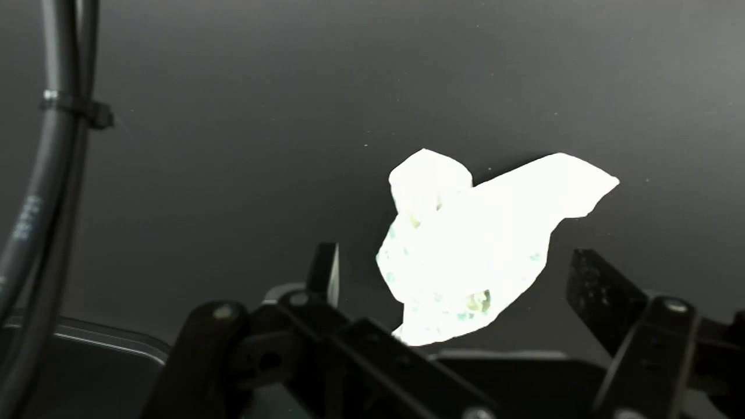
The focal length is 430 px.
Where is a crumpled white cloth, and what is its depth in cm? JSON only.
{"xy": [495, 233], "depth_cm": 38.9}
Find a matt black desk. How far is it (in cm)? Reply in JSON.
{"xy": [233, 175], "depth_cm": 43.7}
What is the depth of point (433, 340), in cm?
46.7
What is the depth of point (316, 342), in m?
0.10
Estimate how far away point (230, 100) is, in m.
0.41
